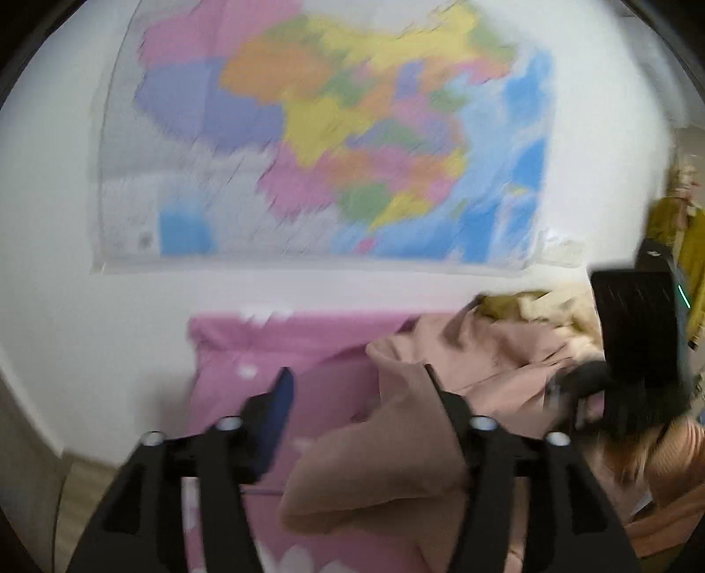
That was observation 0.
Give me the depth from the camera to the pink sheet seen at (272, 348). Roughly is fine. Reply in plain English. 48 centimetres from the camera.
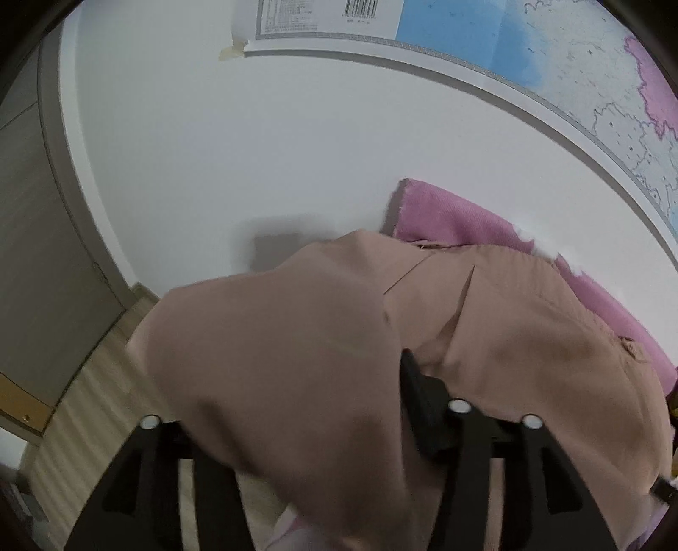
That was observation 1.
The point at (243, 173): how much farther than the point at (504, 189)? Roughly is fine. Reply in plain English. 10 centimetres.
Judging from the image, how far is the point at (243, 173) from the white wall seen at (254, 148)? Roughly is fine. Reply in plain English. About 4 centimetres apart.
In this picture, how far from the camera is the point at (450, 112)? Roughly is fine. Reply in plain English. 14 centimetres or so.
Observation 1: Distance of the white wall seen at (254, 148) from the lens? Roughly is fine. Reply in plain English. Looks like 23 centimetres.
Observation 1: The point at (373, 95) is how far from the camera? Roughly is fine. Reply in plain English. That's 15 centimetres.
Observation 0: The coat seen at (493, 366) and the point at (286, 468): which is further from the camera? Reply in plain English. My answer is the coat seen at (493, 366).
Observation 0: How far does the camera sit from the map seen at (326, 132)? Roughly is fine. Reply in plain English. Estimated at 34 centimetres.
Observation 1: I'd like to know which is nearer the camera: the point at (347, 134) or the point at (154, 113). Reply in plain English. Looks like the point at (347, 134).
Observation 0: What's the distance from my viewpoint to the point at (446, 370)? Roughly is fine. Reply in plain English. I'd estimate 44 centimetres.
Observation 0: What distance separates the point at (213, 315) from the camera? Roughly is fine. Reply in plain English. I'd say 44 centimetres.
